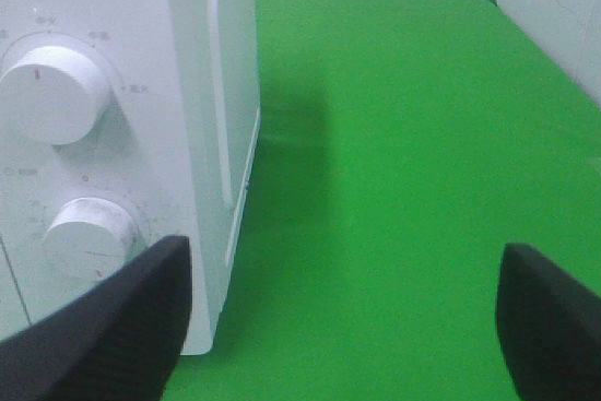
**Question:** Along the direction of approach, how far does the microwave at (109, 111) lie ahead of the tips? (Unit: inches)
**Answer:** 4.8

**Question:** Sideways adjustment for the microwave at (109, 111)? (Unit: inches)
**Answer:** left by 3.9

